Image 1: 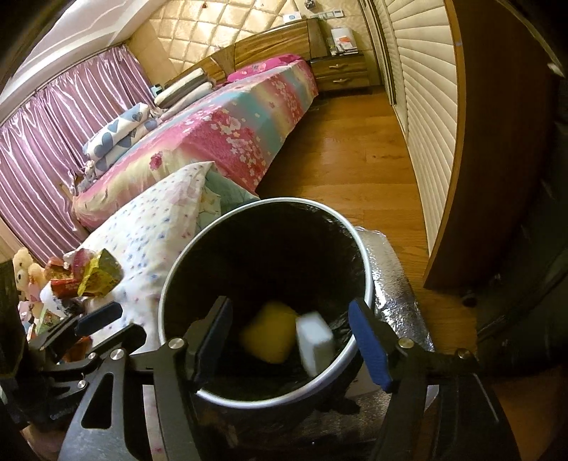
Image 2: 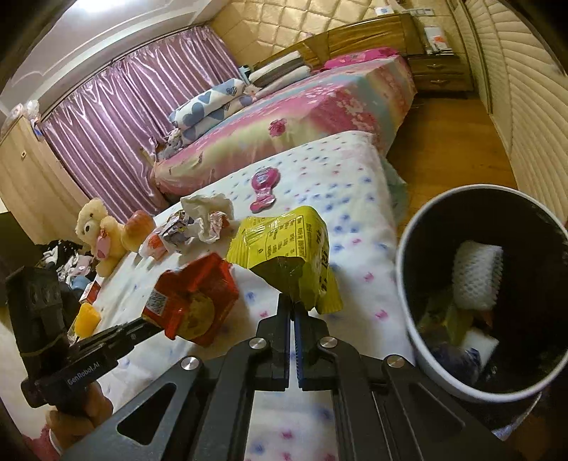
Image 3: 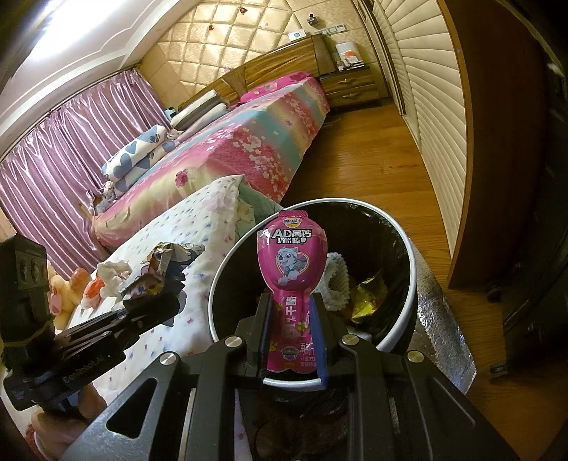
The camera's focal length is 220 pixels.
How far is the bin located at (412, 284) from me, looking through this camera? 13.7 centimetres
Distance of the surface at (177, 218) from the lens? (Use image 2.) 26.9 centimetres
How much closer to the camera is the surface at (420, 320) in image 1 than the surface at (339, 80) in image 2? 41.1 centimetres
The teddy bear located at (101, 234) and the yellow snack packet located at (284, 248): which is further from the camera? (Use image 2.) The teddy bear
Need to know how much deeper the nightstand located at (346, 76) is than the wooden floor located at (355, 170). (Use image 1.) 57.1 centimetres
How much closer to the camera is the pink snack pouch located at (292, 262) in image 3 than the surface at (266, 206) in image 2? 14.2 centimetres
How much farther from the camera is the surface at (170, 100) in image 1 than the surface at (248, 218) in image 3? 106.8 centimetres
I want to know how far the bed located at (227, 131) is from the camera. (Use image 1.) 72.7 centimetres
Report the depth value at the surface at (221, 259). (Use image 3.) 25.8 centimetres
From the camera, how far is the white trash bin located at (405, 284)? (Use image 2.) 14.2 centimetres
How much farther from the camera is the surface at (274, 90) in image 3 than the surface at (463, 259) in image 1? 123.7 centimetres
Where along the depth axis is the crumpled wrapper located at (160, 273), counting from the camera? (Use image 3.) 13.2 centimetres
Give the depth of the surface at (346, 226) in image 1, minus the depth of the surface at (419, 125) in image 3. -64.7 centimetres
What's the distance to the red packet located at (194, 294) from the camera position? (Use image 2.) 14.6 centimetres
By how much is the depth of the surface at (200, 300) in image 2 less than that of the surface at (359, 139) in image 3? 119.8 centimetres
